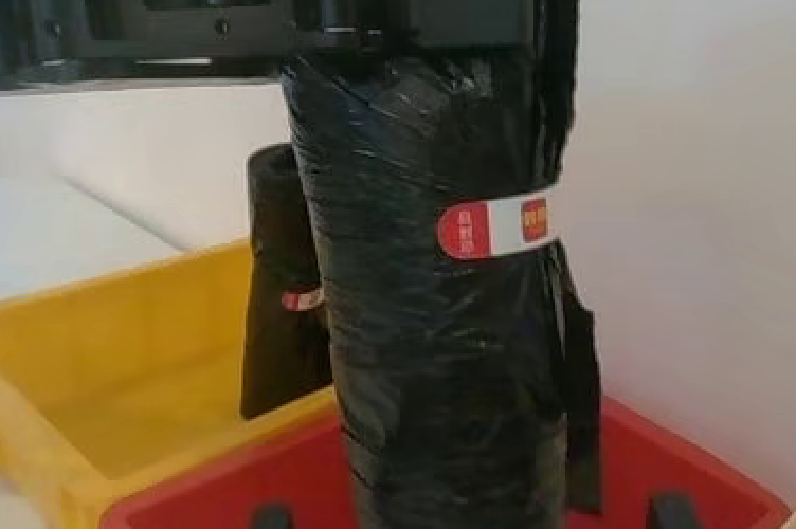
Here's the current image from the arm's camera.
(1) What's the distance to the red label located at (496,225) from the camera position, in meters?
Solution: Somewhere near 0.147 meters.
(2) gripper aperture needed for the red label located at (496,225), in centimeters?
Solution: 1.1 centimeters, roughly.
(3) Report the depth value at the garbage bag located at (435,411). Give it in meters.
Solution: I'd estimate 0.160 meters.
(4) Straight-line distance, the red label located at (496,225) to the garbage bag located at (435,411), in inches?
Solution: Just about 1.5 inches.
